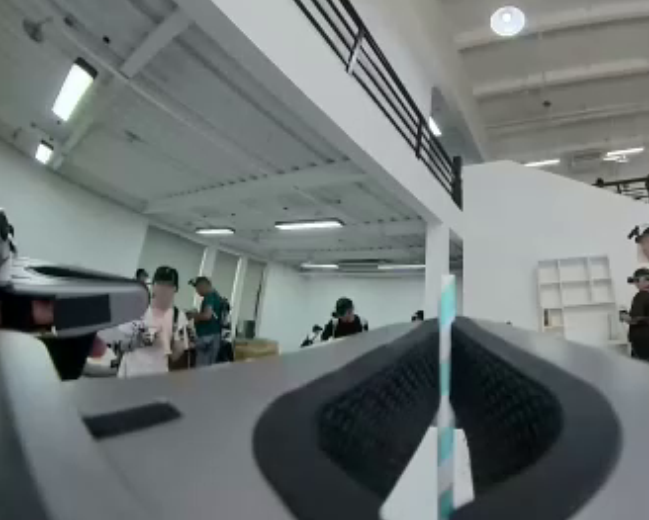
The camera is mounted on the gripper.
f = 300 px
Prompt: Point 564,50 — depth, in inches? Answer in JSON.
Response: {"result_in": 141.1}

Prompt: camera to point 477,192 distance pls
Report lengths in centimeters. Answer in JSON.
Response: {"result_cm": 429.8}

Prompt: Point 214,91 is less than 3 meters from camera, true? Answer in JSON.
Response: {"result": true}

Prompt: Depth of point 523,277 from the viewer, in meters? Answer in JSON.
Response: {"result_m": 3.612}

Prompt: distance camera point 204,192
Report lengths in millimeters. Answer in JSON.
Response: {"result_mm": 4652}

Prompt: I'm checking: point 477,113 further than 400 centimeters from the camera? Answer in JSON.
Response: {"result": true}

